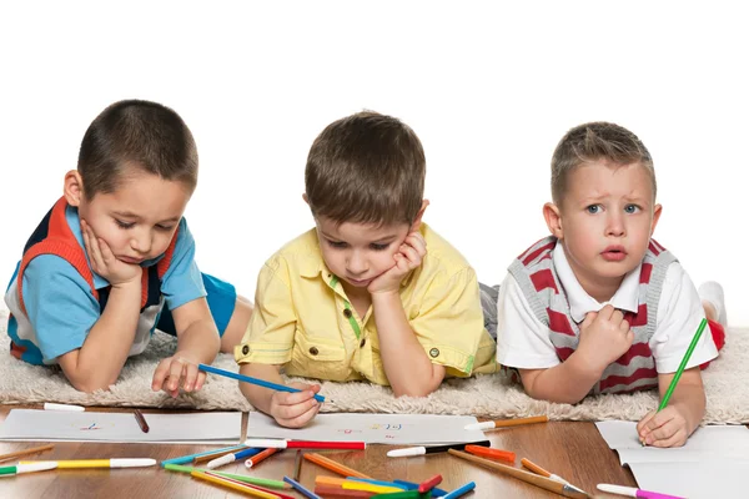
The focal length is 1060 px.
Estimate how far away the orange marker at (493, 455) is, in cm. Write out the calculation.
Edges: (464, 447), (515, 458)
Real size across the line of sight ~ 7.6 cm
Size in pixels = sqrt((515 - 464)**2 + (458 - 447)**2) = 52 px
Depth = focal length * real size / size in pixels = 1060 * 7.6 / 52 = 154.9 cm
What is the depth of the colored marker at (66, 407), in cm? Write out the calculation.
Edges: (43, 406), (85, 408)
Real size across the line of sight ~ 7.1 cm
Size in pixels = sqrt((85 - 43)**2 + (408 - 406)**2) = 42 px
Depth = focal length * real size / size in pixels = 1060 * 7.1 / 42 = 179.2 cm
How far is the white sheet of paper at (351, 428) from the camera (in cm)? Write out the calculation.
Edges: (246, 427), (485, 433)
Real size across the line of sight ~ 37.4 cm
Size in pixels = sqrt((485 - 246)**2 + (433 - 427)**2) = 239 px
Depth = focal length * real size / size in pixels = 1060 * 37.4 / 239 = 165.9 cm
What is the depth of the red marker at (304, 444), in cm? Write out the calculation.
Edges: (243, 443), (366, 446)
Real size across the line of sight ~ 18.0 cm
Size in pixels = sqrt((366 - 243)**2 + (446 - 443)**2) = 123 px
Depth = focal length * real size / size in pixels = 1060 * 18.0 / 123 = 155.1 cm
